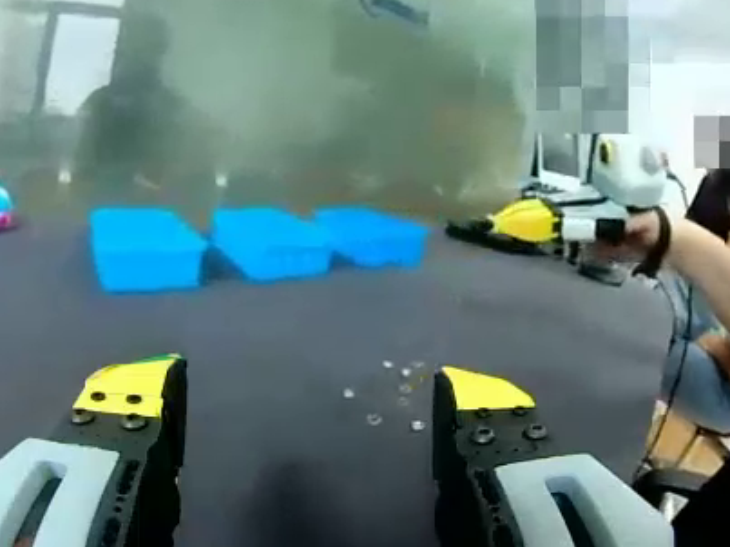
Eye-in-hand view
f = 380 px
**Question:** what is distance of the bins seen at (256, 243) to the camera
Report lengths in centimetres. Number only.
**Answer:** 43.5

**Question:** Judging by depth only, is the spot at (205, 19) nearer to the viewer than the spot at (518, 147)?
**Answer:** yes

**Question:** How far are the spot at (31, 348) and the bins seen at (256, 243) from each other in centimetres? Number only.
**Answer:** 27.8

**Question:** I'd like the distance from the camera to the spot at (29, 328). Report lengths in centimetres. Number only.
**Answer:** 23.0

